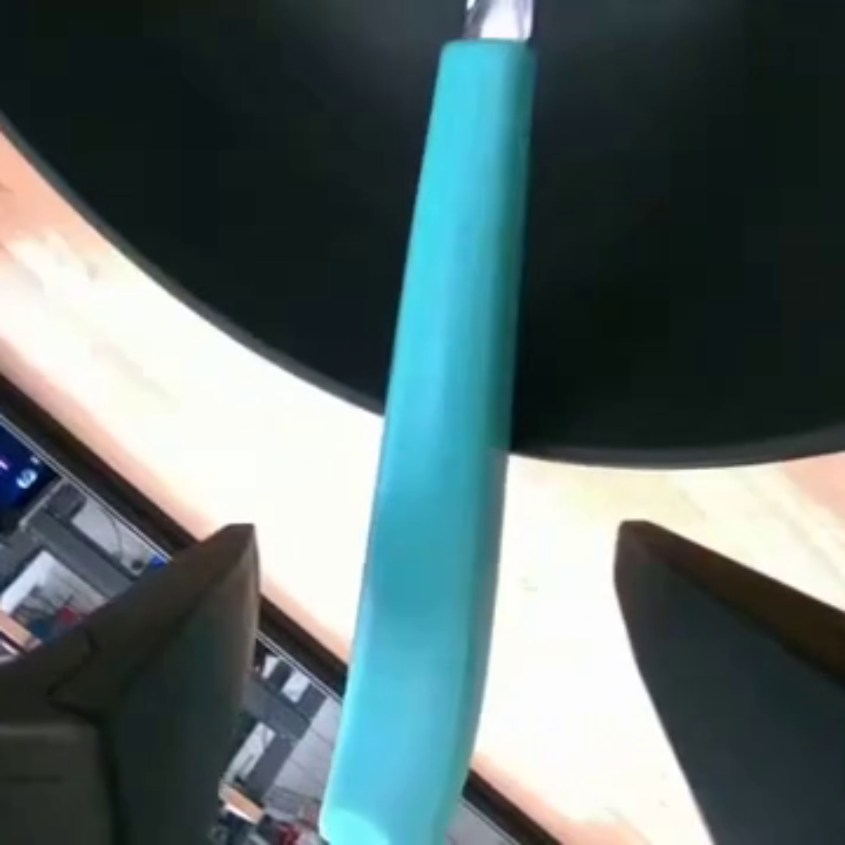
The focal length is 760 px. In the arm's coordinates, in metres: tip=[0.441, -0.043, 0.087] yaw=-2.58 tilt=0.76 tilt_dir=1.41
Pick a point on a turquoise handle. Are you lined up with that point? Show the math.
Turquoise handle: at (444, 423)
Spot straight below the gripper: (658, 233)
Gap right in the picture ≈ -0.001 m
Gap up in the picture ≈ 0.034 m, ignoring height (the point only appears below the landing spot because of the viewpoint)
Picture right, in the arm's axes = (cos(yaw), sin(yaw)) = (cos(-2.58), sin(-2.58)) = (-0.846, -0.533)
Picture up, in the arm's axes = (-sin(yaw), cos(yaw)) = (0.533, -0.846)
Move = gap right · picture right + gap up · picture up = -0.001 · (-0.846, -0.533) + 0.034 · (0.533, -0.846) = (0.019, -0.028) m
New position = tip + move = (0.441, -0.043) + (0.019, -0.028) = (0.460, -0.071) m
Length of the move = √(0.019² + (-0.028)²) = 0.034 m
Lined up (within 0.02 m)? 0.034 ≥ 0.02, so no
